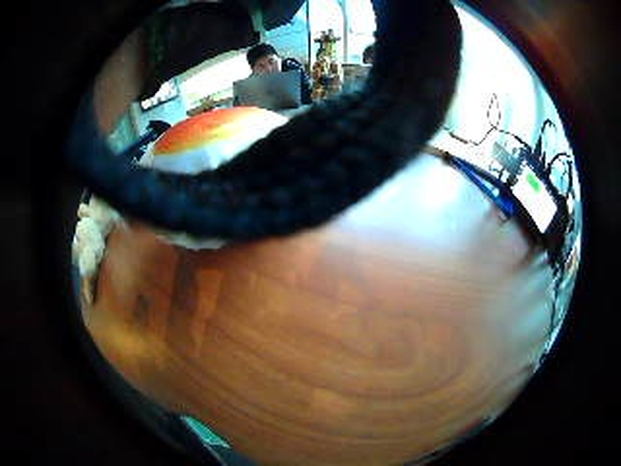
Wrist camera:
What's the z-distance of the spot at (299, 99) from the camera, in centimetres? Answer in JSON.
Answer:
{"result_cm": 60.8}
